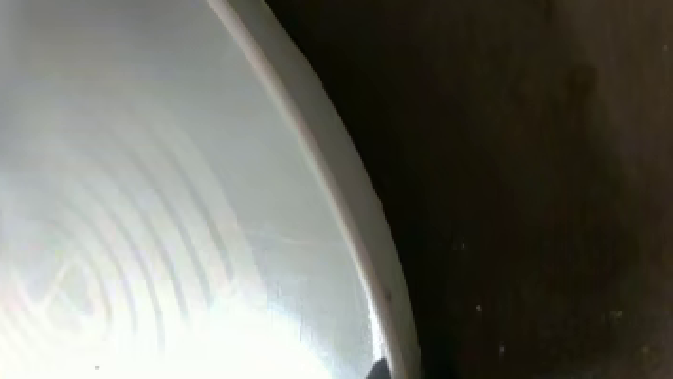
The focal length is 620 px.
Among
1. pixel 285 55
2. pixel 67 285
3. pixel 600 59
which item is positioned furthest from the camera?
pixel 67 285

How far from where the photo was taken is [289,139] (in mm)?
103

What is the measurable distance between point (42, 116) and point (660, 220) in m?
0.119

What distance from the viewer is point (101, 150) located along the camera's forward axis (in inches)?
5.04

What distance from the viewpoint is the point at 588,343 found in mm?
87

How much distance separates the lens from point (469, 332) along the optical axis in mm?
97

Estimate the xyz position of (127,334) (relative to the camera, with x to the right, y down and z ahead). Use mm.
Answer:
(-45, 32, 143)

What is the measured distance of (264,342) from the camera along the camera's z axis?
0.398 feet

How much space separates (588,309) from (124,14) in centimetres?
9.2

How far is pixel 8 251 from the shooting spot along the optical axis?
15.9cm

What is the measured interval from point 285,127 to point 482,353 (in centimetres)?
4.8

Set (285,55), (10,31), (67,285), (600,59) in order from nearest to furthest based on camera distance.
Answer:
(600,59), (285,55), (10,31), (67,285)

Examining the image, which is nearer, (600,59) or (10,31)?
(600,59)

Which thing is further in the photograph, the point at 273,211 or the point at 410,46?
the point at 273,211

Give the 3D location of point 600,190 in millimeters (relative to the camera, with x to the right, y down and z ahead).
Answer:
(35, 0, 79)

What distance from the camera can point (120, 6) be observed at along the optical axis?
0.112m

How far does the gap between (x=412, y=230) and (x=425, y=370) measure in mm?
21

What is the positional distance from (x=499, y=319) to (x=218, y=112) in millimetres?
58

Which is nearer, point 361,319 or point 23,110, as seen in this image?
point 361,319

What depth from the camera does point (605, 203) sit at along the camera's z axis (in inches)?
3.10

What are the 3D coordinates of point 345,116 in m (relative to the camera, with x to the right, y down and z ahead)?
(0.002, -0.012, 0.097)

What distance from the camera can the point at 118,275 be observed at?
13.9 centimetres

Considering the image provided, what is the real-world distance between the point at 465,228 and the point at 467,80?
2.2 centimetres
